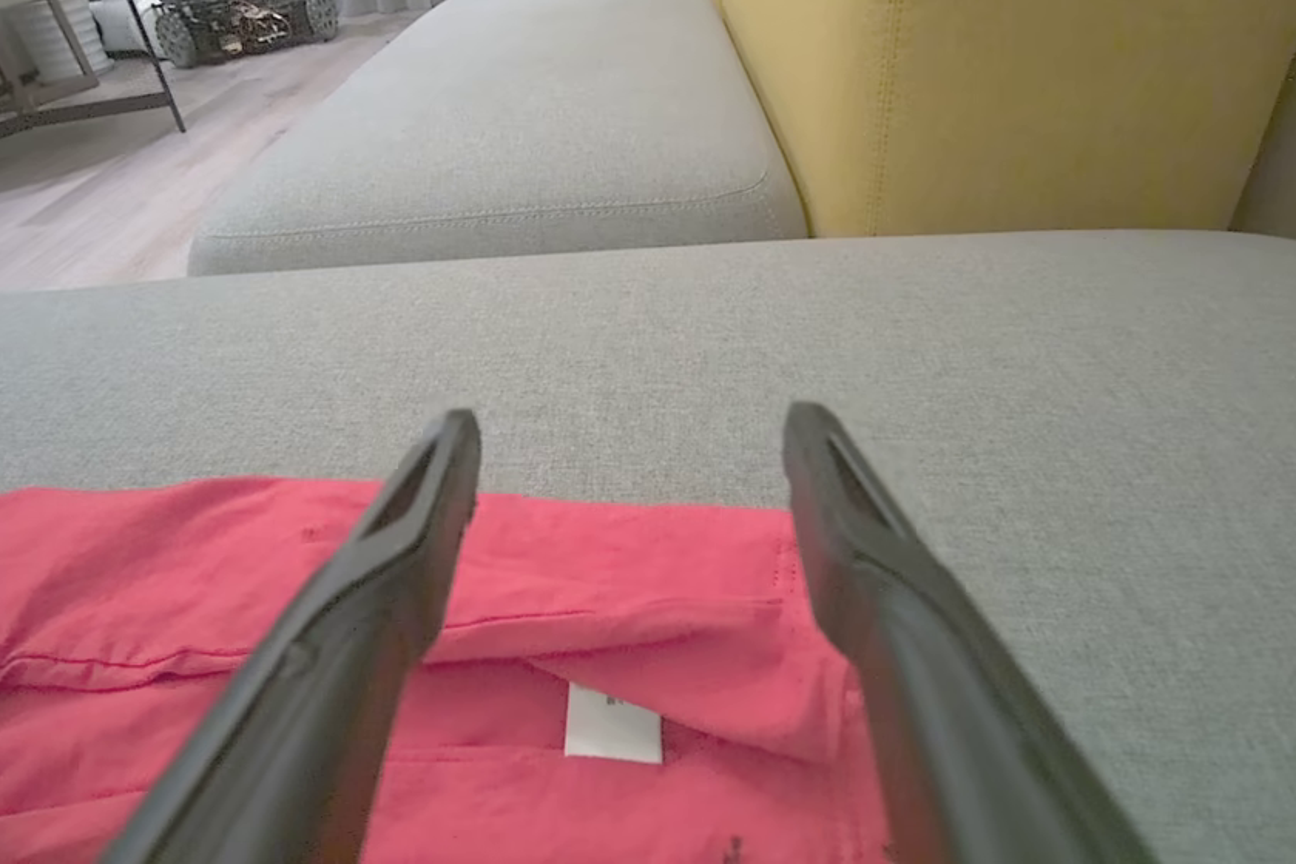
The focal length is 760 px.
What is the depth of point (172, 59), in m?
3.01
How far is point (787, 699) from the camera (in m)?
0.19
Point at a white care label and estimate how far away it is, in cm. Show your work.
Pixel: (610, 727)
Edges: (567, 719), (661, 728)
Size in pixels = √((661 − 567)² + (728 − 719)²) = 94 px
Real size ≈ 2.6 cm
Depth = focal length × real size ÷ size in pixels = 760 × 2.6 ÷ 94 = 21.0 cm
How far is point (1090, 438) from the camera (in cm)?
29.0
